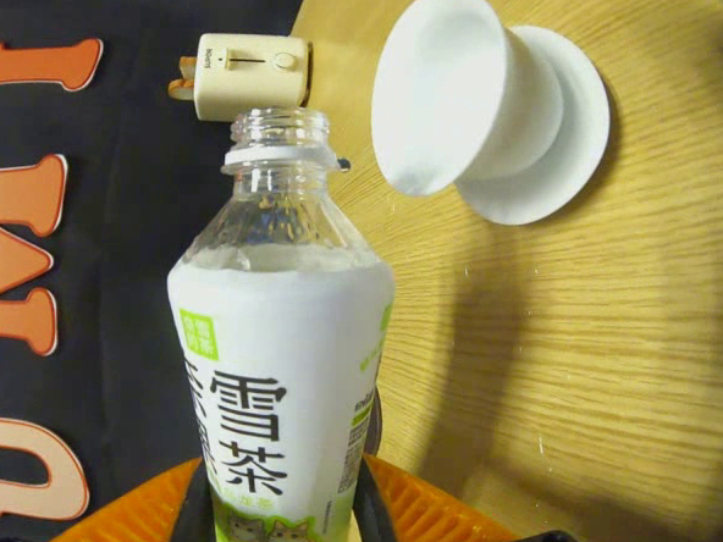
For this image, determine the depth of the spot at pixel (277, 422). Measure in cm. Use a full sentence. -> The distance between the lens and the spot at pixel (277, 422) is 8.3 centimetres.
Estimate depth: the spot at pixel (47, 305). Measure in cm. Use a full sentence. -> The spot at pixel (47, 305) sits 45.6 centimetres from the camera.
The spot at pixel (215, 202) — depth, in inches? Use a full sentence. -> The distance from the camera to the spot at pixel (215, 202) is 23.6 inches.
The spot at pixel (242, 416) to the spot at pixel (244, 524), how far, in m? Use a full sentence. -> The spot at pixel (242, 416) and the spot at pixel (244, 524) sit about 0.052 metres from each other.
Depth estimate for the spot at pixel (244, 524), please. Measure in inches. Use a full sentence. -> Looking through the camera, the spot at pixel (244, 524) is about 3.7 inches away.
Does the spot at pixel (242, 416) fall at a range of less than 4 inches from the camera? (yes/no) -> Yes.
